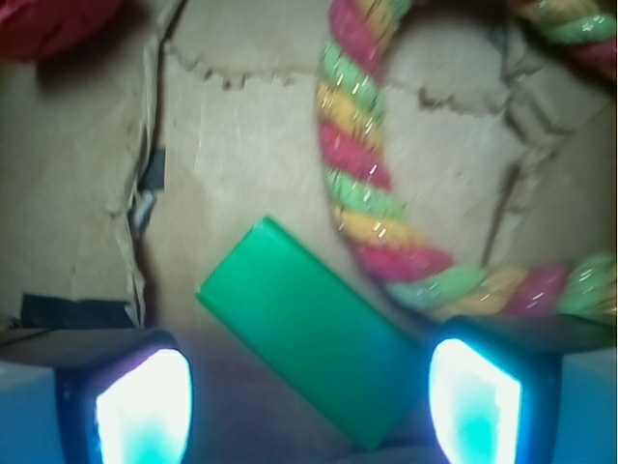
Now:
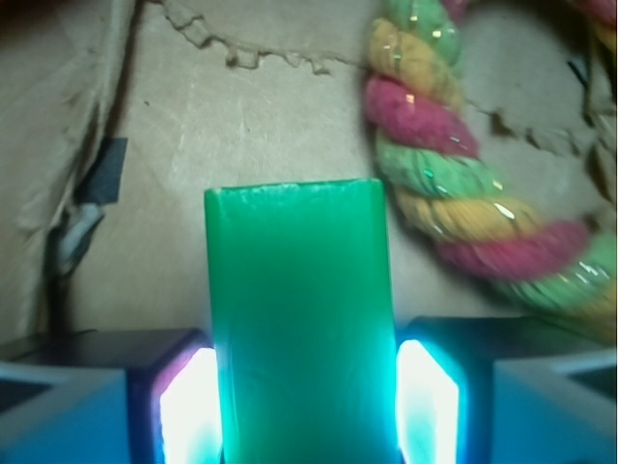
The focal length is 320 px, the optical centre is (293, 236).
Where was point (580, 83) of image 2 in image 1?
[498, 52]
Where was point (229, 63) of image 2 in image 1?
[224, 87]
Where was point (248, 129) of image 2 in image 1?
[242, 130]
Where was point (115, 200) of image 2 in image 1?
[162, 188]
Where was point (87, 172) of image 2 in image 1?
[143, 172]
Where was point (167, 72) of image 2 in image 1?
[185, 100]
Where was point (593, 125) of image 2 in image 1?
[509, 85]
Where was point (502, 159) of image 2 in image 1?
[429, 125]
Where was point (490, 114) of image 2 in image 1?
[417, 94]
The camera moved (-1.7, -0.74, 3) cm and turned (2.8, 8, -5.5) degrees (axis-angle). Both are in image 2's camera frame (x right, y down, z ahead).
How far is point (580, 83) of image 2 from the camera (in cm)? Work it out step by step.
In image 1: (498, 52)
Lens distortion: too large to triangulate
Estimated depth: about 6.8 cm
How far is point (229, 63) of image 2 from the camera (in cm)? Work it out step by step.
In image 1: (224, 87)
Lens distortion: small
Corrected for the turn = (224, 87) rotated by (-2.8, -8, 5.5) degrees = (192, 92)
Shift in x = 192 - 229 = -37 px
Pixels from centre = 192 - 293 = -101 px
Depth = (focal length * move right - pixels from centre * move ahead) / shift = (320 * (-1.7) - (-101) * 3) / (-37) = (-544 - (-303)) / (-37) = -241 / (-37) = 6.5 cm
